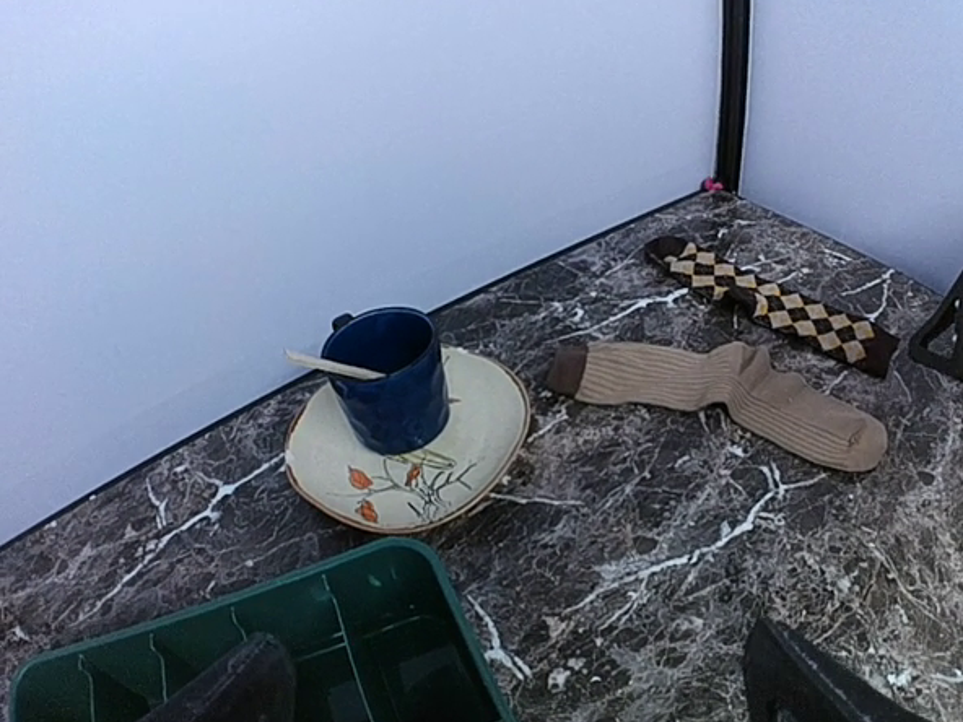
1. Which way is the blue cup from the gripper, left or right? Format: JSON
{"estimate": "left"}
2. How far laterally do the gripper fingers have to travel to be aligned with the plate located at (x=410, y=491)? Report lengths in centimetres. Format: JSON Positive means right.
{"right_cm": -7.5}
3. What side-to-side motion aligns the claw with the green tray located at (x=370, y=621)? Report lengths in centimetres. Format: JSON Use signs: + is right.
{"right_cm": -8.9}
4. Could you work out how far sideways the hand needs to shift to line up with the tan sock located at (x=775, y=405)? Report lengths in centimetres. Format: JSON Positive means right.
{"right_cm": 22.7}
5. Find the distance between the blue cup and the camera. Report lengths in centimetres. Format: JSON
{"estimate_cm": 39.8}
6. How far must I push the gripper forward so the fingertips line up with the plate? Report lengths in centimetres. Format: JSON
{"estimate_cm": 27.7}
7. In gripper-forward terms, how far away is the green tray from the tips? Report lengths in centimetres. Format: JSON
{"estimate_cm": 17.1}
